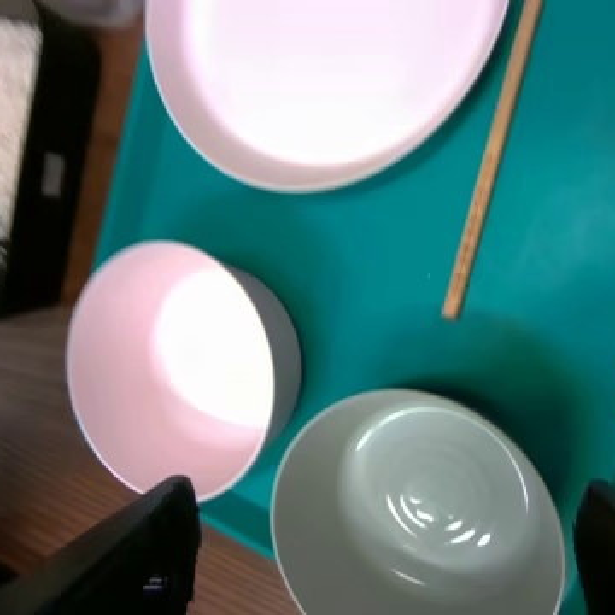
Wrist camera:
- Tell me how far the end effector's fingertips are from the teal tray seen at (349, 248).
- approx 18.6 centimeters
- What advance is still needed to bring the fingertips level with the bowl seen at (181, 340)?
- Roughly 19.5 centimeters.
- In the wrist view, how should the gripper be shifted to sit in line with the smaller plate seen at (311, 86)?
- Move 3.7 centimeters to the left and 5.6 centimeters up.
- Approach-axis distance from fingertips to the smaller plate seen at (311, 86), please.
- Around 21.8 centimeters to go.
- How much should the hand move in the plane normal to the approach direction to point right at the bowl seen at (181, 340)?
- Aligning the claw with the bowl seen at (181, 340) in the gripper's frame takes 11.2 centimeters to the left and 7.2 centimeters down.
